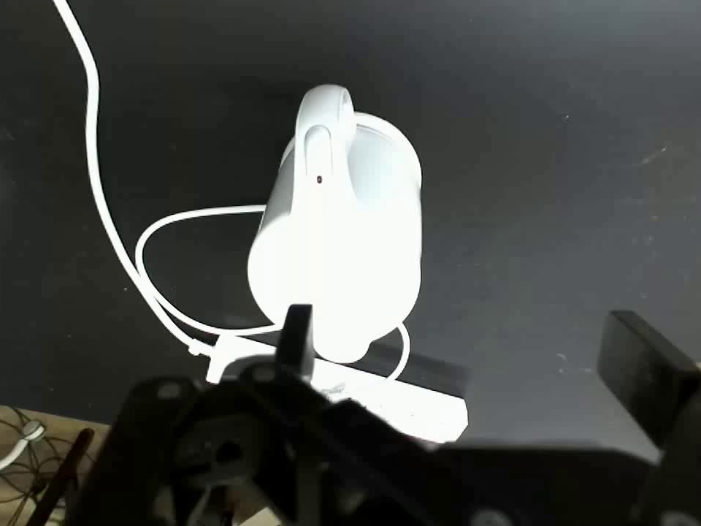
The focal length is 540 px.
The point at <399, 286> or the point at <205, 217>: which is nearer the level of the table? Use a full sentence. Of the point at <399, 286> and the point at <205, 217>, the point at <205, 217> is lower.
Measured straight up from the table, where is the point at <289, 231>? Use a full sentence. Measured up from the table, the point at <289, 231> is at 0.187 metres.
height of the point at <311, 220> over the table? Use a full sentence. Relative to the table, the height of the point at <311, 220> is 0.189 metres.
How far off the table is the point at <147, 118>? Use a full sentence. The point at <147, 118> is 0.000 metres above the table.
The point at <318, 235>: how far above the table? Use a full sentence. Measured up from the table, the point at <318, 235> is at 0.193 metres.
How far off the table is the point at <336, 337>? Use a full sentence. Measured up from the table, the point at <336, 337> is at 0.204 metres.
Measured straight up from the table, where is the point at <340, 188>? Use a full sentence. Measured up from the table, the point at <340, 188> is at 0.178 metres.
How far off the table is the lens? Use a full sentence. The lens's height over the table is 0.483 metres.
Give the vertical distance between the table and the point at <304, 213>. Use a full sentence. Measured up from the table, the point at <304, 213> is at 0.187 metres.
